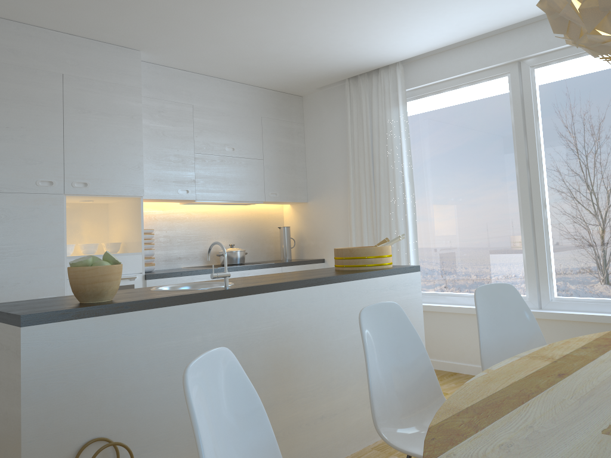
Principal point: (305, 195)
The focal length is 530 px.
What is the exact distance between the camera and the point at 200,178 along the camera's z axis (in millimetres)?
4695

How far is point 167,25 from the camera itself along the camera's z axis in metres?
3.72

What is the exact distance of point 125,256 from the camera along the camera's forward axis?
3.94m

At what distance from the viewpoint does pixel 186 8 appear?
3467mm

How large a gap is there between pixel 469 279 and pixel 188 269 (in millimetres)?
2395

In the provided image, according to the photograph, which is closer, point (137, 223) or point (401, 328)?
point (401, 328)

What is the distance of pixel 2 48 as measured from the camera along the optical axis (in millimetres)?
3452

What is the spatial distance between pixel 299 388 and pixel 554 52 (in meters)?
3.07

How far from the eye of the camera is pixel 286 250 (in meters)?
5.55

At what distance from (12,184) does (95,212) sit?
3.27 ft

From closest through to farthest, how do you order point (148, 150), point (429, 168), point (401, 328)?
point (401, 328), point (148, 150), point (429, 168)

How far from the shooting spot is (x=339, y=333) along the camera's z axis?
9.33 feet

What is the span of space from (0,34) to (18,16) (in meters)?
0.16

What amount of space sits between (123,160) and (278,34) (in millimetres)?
1505

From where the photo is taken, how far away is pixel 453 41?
14.1 ft

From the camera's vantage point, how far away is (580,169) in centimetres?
382

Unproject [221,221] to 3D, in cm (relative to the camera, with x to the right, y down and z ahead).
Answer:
(-84, 26, 529)

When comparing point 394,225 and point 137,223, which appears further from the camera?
point 394,225

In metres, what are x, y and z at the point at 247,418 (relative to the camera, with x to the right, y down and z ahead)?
(-0.14, 0.56, 1.32)

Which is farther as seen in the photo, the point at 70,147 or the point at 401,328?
the point at 70,147

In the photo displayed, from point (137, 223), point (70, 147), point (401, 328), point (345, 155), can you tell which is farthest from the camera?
point (345, 155)

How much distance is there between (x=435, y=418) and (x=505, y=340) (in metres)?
1.39

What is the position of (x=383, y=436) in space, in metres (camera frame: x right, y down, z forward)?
(0.26, 0.78, 1.72)
